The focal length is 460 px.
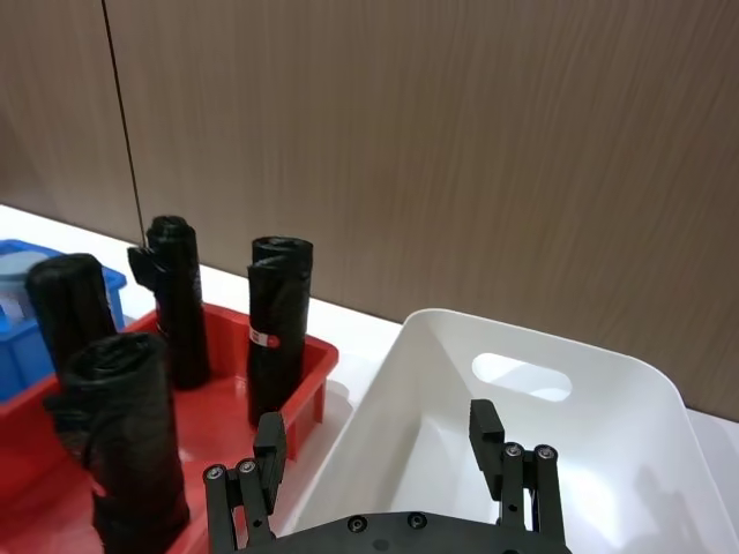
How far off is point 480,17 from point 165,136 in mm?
401

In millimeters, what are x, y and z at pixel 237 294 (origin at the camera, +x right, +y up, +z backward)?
(-168, -22, -586)

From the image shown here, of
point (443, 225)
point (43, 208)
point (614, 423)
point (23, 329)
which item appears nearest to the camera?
point (614, 423)

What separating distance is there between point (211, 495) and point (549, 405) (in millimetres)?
312

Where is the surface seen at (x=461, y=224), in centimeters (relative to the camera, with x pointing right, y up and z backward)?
(9.8, 5.5, -47.4)

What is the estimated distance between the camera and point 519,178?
43.2cm

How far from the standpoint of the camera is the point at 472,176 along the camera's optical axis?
44.8cm

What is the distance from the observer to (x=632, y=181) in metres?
0.395

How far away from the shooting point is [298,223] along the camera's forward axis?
0.553 meters

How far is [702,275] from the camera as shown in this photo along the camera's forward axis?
0.405 metres

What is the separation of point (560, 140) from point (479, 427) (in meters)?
0.337

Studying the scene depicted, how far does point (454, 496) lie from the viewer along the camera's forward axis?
35.2cm

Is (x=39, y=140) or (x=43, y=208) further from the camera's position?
(x=43, y=208)

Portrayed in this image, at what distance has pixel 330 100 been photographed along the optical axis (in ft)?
1.549

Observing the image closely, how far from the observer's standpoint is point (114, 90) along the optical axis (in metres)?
0.571

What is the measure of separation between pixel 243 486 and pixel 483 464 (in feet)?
0.245

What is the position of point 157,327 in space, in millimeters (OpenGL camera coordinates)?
(-188, -44, -405)

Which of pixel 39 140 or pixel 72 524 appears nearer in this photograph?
pixel 72 524

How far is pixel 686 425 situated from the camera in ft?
0.919

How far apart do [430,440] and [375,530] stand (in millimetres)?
308

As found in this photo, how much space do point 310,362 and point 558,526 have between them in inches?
11.49

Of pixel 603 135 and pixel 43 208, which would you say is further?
pixel 43 208

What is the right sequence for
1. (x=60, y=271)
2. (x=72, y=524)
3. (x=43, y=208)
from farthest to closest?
(x=43, y=208) > (x=72, y=524) > (x=60, y=271)
